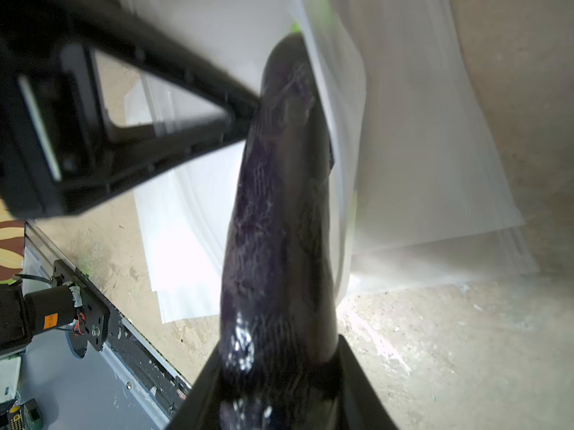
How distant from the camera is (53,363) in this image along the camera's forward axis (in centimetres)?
48.0

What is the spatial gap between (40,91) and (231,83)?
5.5 cm

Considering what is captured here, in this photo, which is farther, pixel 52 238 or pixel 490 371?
pixel 52 238

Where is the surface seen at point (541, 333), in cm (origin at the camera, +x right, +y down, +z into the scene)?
(13.9, 6.1, 14.0)

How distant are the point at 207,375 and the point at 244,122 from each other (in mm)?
85

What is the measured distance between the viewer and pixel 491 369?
0.495 feet

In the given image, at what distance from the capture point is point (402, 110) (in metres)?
0.164

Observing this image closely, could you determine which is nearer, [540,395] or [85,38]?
[85,38]

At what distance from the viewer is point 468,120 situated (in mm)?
149

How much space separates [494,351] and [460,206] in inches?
3.24

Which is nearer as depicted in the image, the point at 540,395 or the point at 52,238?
the point at 540,395

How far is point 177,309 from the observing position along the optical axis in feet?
0.942

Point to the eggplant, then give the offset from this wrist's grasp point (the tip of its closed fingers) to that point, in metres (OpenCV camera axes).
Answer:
[279, 223], offset (0.002, -0.048, -0.027)

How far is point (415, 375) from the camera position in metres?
0.170

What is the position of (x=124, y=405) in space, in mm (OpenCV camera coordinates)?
(-247, 269, 354)

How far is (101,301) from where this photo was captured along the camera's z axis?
376 millimetres

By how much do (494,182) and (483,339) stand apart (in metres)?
0.087

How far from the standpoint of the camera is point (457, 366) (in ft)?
0.521
